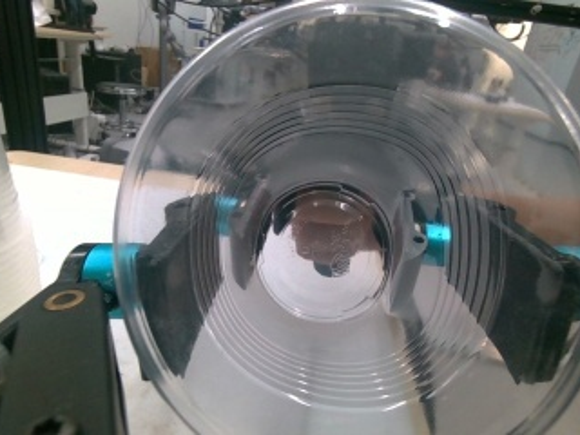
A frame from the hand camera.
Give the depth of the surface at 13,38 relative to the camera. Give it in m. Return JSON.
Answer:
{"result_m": 1.190}
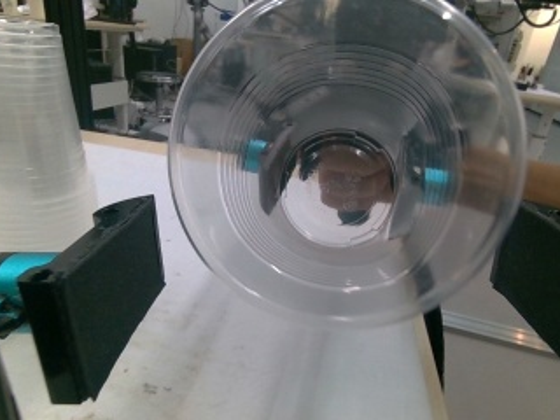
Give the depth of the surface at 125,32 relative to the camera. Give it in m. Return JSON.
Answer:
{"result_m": 2.841}
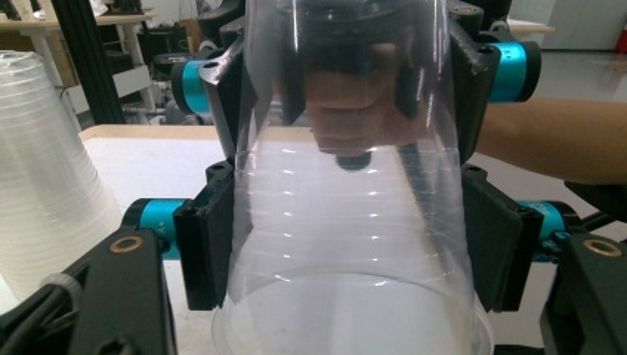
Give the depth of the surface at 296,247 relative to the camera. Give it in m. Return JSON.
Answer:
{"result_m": 0.077}
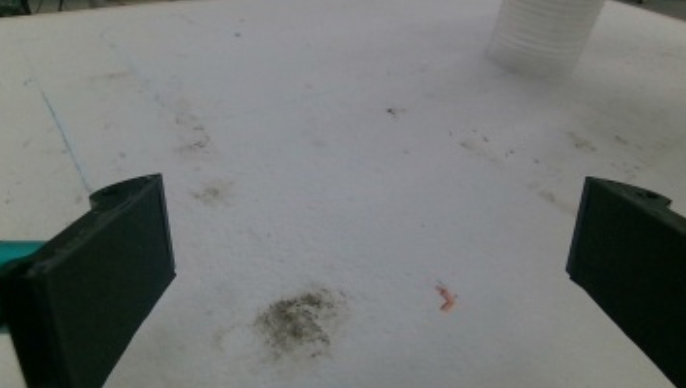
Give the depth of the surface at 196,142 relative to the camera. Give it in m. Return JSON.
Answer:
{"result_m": 0.214}
